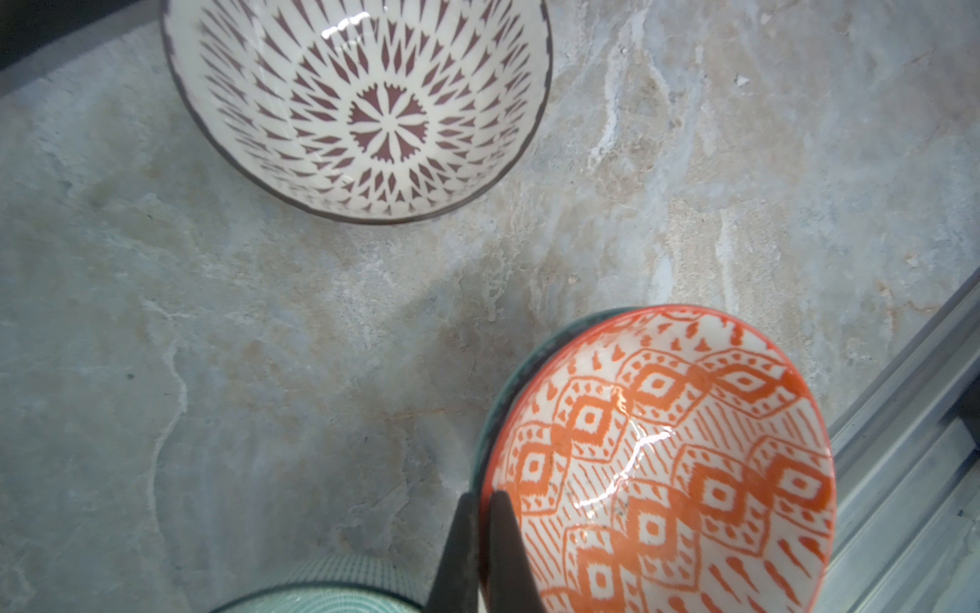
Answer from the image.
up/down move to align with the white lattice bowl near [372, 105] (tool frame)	9.7 centimetres up.
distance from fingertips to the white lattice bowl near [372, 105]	15.4 centimetres.
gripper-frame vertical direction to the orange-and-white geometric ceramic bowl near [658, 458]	Down.
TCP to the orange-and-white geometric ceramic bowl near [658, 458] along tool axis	4.4 centimetres.
